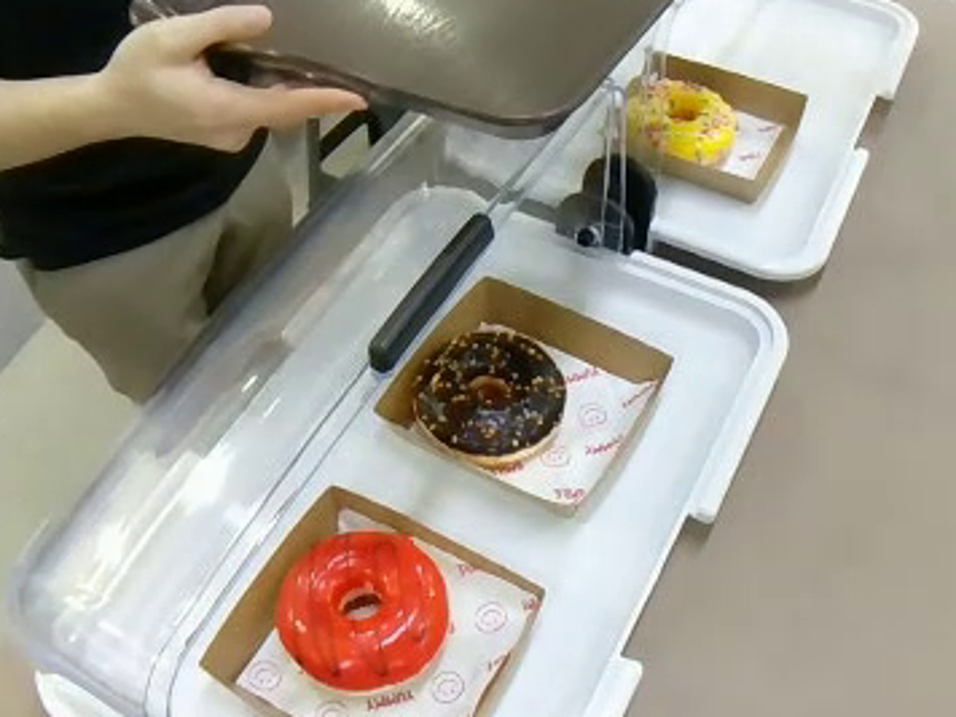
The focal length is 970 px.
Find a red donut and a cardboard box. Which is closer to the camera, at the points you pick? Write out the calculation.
Red donut: at (363, 605), depth ≈ 50.6 cm
Cardboard box: at (763, 100), depth ≈ 79.9 cm
Depths: 50.6 < 79.9
Answer: red donut
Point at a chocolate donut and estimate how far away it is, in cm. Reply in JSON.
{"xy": [487, 404], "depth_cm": 58.3}
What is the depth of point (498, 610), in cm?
52.1
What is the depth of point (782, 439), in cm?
62.2
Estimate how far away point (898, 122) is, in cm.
83.3
